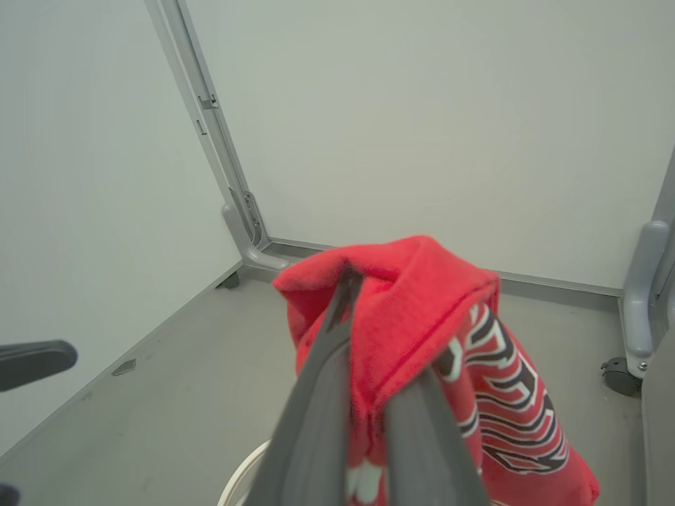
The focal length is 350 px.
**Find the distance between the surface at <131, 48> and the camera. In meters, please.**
0.682 m

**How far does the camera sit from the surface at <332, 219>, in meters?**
0.934 m

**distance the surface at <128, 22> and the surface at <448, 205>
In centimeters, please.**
74.1 cm

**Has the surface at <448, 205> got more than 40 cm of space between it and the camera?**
yes

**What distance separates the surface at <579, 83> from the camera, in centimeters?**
51.3 cm

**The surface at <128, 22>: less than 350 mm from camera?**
no

